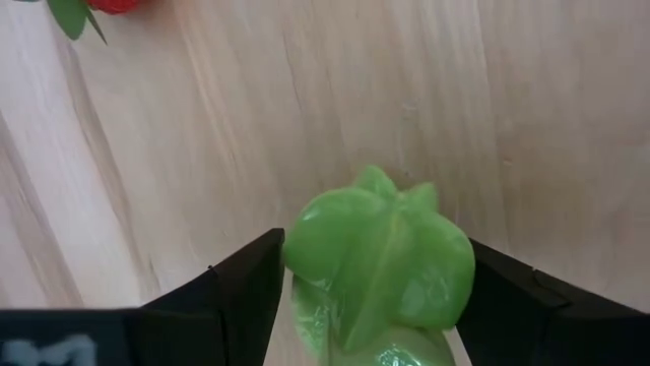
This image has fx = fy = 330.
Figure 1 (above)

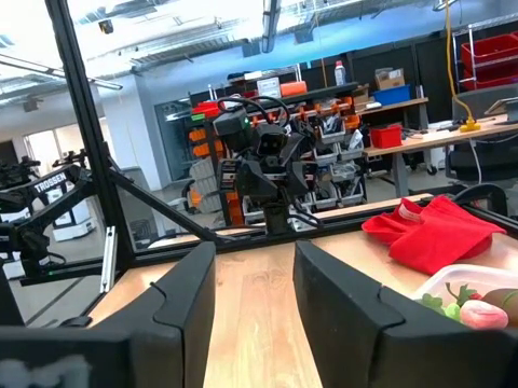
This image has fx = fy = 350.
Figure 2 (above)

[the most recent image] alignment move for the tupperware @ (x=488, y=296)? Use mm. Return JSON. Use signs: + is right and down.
{"right_mm": 264, "down_mm": 165}

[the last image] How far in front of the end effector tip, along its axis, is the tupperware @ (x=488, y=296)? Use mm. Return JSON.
{"value_mm": 199}

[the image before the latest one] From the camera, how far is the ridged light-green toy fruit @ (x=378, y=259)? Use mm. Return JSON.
{"value_mm": 76}

